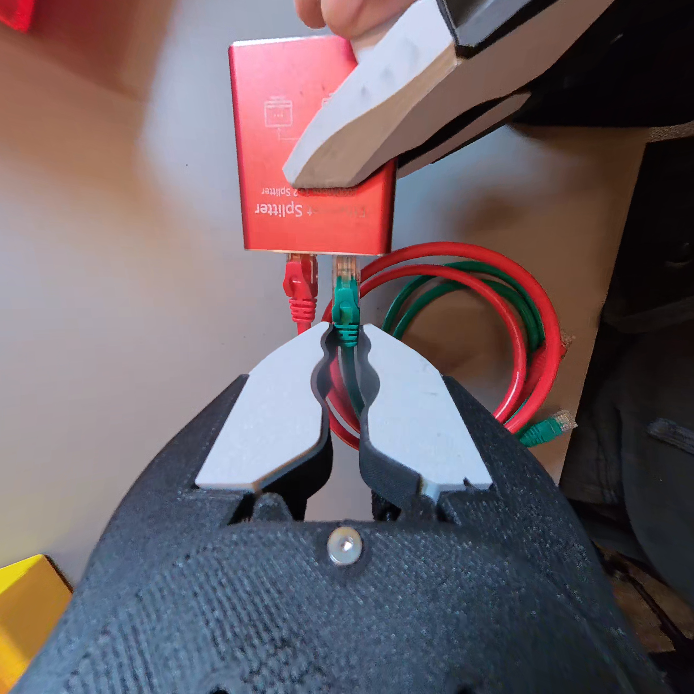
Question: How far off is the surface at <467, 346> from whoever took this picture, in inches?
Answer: 7.9 inches

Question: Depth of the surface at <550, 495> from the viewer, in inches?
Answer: 2.4 inches

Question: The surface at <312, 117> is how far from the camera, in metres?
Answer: 0.094 metres

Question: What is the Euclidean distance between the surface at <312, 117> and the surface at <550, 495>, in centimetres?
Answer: 12.3 centimetres

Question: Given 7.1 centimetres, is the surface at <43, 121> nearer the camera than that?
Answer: no

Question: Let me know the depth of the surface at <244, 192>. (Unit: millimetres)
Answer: 107 millimetres

